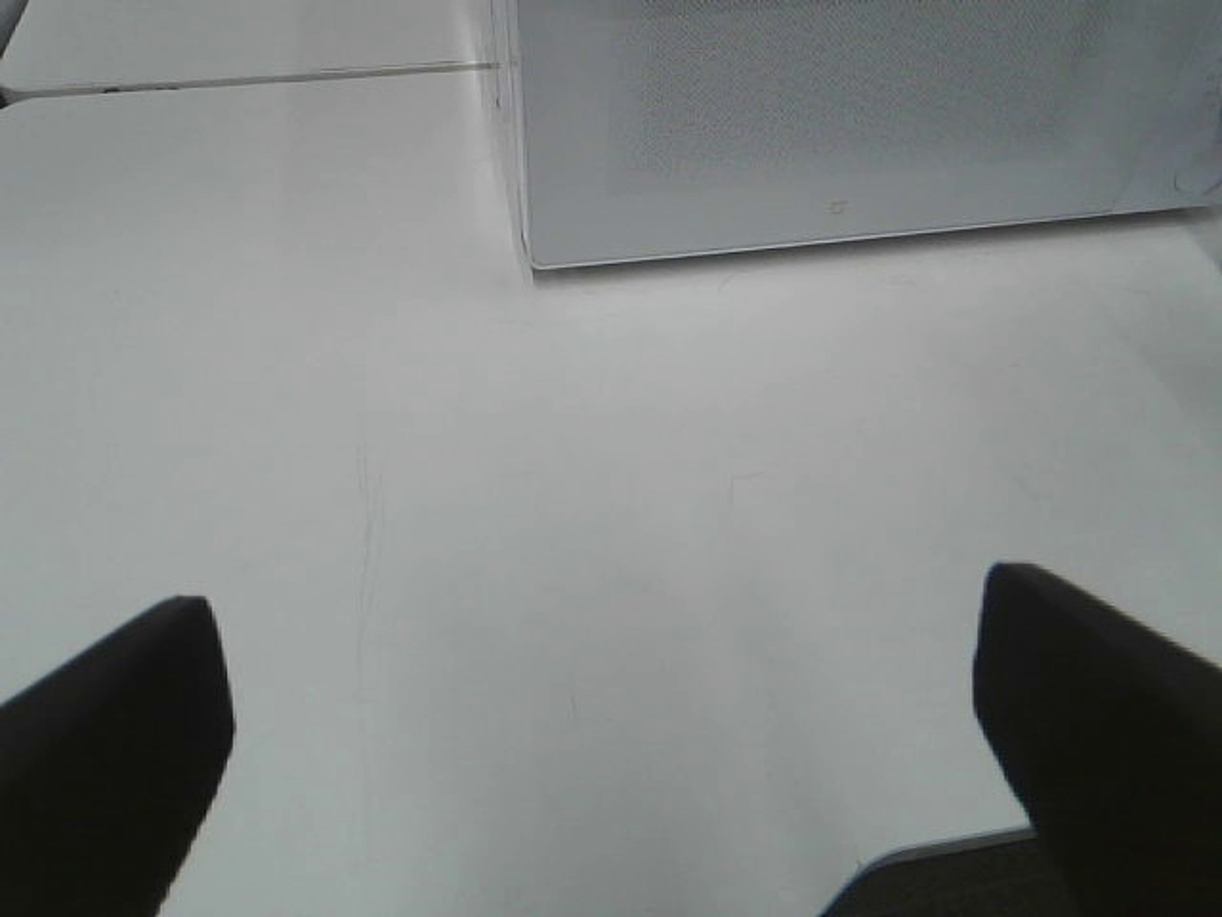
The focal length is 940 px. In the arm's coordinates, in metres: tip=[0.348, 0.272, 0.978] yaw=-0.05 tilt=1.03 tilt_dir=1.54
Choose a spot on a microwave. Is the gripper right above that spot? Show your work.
Microwave: at (842, 115)
Spot straight below the gripper: below the image
Gap right in the image ~ 0.120 m
Gap up in the image ~ 0.365 m
Image right, in the arm's axes = (cos(yaw), sin(yaw)) = (cos(-0.05), sin(-0.05)) = (0.999, -0.050)
Image up, in the arm's axes = (-sin(yaw), cos(yaw)) = (0.050, 0.999)
Move = gap right * image right + gap up * image up = 0.120 * (0.999, -0.050) + 0.365 * (0.050, 0.999) = (0.138, 0.359) m
Goal = tip + move = (0.348, 0.272) + (0.138, 0.359) = (0.486, 0.631) m
Length of the move = sqrt(0.138**2 + 0.359**2) = 0.385 m
Lined up (within 0.02 m)? 0.385 >= 0.02, so no
